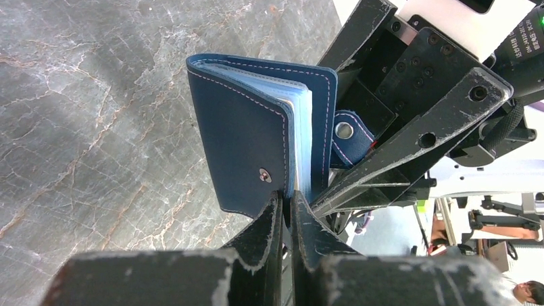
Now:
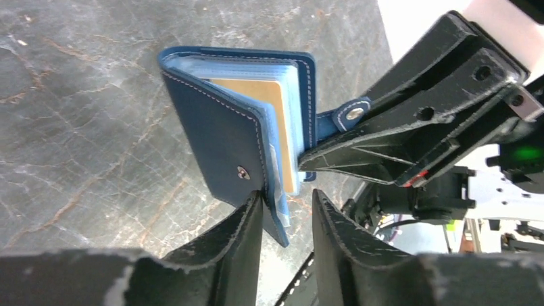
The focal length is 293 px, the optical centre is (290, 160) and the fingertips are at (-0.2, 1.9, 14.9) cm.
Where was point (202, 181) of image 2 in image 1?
[163, 184]
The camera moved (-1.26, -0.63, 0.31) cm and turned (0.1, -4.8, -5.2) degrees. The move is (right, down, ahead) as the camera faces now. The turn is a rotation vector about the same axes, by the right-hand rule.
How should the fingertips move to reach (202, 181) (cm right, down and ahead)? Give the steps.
Match in image 1: (163, 184)
Lens distortion: small, but the shift is too small to rely on once the turn is undone
Depth by eye ≈ 25.9 cm
Right of the camera = (x − centre x) × depth / focal length = (202 − 290) × 25.9 / 293 = -7.8 cm
Down from the camera = (y − centre y) × depth / focal length = (181 − 160) × 25.9 / 293 = 1.9 cm
Offset = (right, down, depth) − fingertips = (-7.8, 1.9, 25.9) − (-0.2, 1.9, 14.9) = (-7.6, 0.0, 11.0) cm
Between the fingers? no
